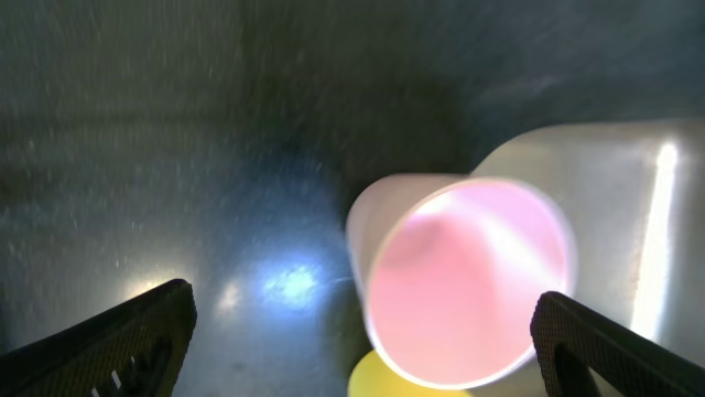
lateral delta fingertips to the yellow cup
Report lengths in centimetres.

right 1.6 cm

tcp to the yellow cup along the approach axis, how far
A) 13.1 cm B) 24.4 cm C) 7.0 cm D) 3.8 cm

C) 7.0 cm

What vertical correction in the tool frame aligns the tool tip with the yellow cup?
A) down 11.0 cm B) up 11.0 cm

A) down 11.0 cm

